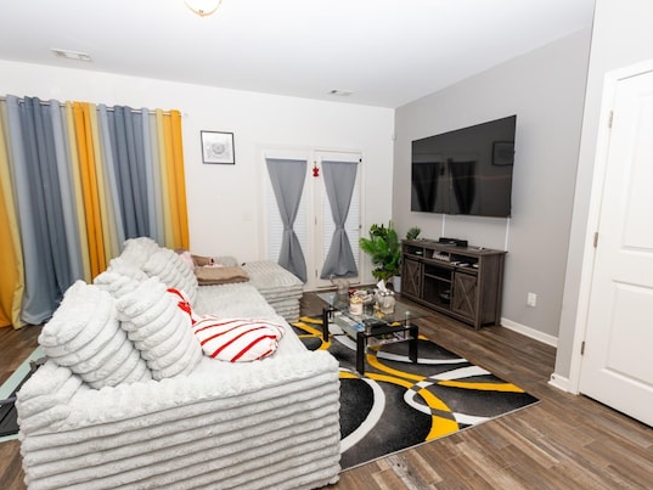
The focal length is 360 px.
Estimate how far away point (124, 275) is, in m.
1.628
